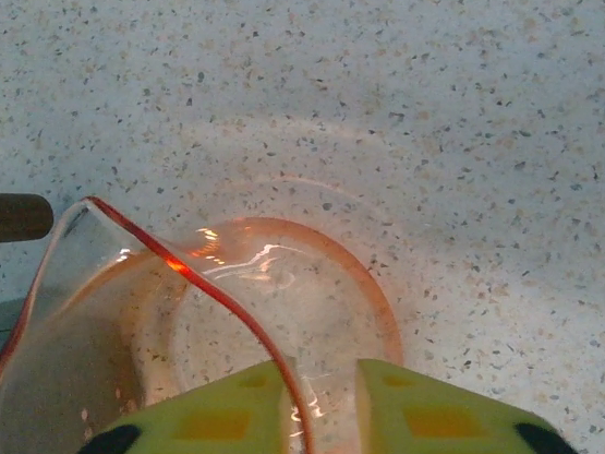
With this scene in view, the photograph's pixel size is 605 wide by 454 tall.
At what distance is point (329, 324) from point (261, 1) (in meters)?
0.137

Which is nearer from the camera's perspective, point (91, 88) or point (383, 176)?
point (383, 176)

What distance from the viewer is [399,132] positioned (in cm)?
16.1

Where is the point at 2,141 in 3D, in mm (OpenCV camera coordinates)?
(-147, -42, 212)

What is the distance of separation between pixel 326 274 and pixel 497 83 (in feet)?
0.313

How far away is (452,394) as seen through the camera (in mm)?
72

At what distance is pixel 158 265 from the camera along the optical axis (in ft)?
0.588

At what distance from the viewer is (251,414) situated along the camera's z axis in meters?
0.069

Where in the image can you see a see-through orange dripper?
(283,305)

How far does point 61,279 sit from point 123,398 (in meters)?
0.056

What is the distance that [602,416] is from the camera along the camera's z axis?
138mm

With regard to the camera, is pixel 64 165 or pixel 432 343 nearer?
pixel 432 343

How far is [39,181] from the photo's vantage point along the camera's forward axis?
0.204m

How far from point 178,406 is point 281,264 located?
10.0cm

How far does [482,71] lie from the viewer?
15.4 centimetres

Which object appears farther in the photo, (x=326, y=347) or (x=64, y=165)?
(x=64, y=165)

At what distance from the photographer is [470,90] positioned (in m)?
0.155

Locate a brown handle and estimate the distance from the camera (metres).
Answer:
[5, 217], 0.164 metres

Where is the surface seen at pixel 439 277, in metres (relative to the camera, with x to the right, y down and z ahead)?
(0.050, 0.019, 0.155)
